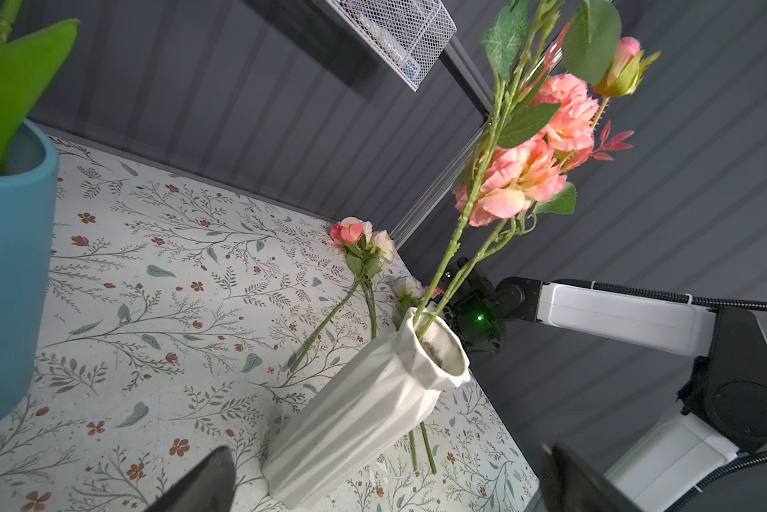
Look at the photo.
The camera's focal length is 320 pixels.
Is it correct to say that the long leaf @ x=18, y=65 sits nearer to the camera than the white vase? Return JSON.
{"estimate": "yes"}

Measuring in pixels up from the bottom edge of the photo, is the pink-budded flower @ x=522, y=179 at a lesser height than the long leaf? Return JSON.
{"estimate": "yes"}

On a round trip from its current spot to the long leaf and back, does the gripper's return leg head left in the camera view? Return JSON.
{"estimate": "no"}

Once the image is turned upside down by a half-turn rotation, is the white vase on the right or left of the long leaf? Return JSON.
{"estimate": "left"}

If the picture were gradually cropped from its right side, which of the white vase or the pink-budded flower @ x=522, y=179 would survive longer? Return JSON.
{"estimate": "the white vase"}

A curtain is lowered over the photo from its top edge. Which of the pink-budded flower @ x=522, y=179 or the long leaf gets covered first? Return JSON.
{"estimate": "the long leaf"}

